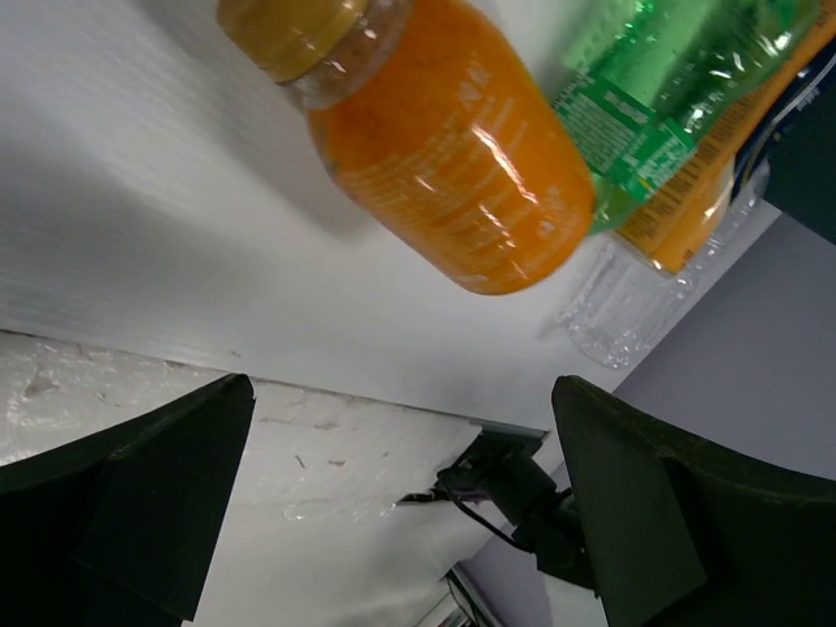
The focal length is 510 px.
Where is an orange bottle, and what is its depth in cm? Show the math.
Location: (436, 131)
Edge pixels: (332, 175), (509, 46)
Span in pixels = √((509 − 332)² + (175 − 46)²) = 219 px
Actual span ≈ 5.8 cm
Distance from the camera = focal length × actual span / span in pixels = 510 × 5.8 / 219 = 13.5 cm
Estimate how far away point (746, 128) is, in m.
0.26
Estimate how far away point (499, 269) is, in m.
0.16
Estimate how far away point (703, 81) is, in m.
0.20
